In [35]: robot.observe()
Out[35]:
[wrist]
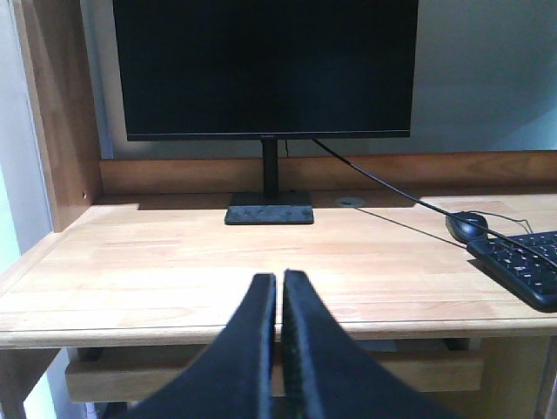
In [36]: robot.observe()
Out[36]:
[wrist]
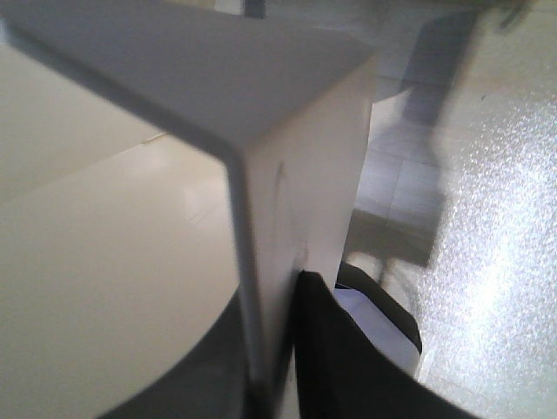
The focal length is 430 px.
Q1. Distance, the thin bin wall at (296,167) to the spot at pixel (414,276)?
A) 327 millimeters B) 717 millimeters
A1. B

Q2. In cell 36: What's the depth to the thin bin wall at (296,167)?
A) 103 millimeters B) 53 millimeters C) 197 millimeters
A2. A

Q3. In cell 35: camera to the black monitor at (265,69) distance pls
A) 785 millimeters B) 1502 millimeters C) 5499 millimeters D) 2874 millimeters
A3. A

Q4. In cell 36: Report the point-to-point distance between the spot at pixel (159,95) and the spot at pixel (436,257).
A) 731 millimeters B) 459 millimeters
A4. A

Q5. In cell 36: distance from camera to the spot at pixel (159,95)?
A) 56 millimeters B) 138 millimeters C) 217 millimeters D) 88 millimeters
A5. D

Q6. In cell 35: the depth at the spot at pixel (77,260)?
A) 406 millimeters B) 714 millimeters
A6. B

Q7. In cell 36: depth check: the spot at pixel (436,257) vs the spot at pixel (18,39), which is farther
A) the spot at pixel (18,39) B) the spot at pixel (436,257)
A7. B

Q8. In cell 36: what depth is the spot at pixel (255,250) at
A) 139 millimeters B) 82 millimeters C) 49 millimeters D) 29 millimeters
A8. B

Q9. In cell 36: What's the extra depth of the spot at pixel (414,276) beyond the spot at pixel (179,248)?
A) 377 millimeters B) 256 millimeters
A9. A

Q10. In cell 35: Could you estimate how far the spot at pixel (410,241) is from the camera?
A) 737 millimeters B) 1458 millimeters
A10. A

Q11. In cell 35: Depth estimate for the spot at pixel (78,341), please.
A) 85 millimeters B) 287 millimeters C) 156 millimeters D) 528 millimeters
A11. D

